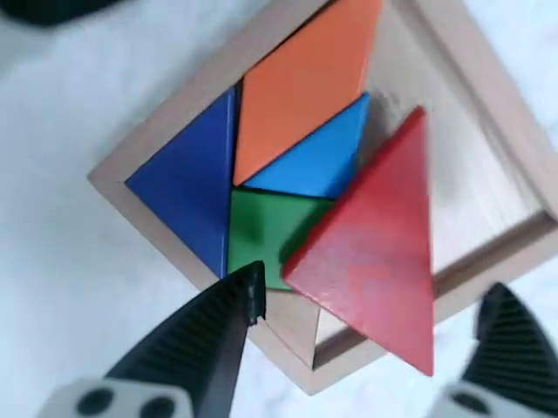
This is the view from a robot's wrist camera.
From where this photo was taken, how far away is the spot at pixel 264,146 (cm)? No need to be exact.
roughly 12 cm
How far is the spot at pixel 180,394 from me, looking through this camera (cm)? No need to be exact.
roughly 7 cm
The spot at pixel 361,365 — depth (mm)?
roughly 154 mm
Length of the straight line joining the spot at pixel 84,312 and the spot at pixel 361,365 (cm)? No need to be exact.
roughly 11 cm
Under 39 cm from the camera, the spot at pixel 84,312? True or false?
true
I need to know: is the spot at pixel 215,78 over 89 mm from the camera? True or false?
true
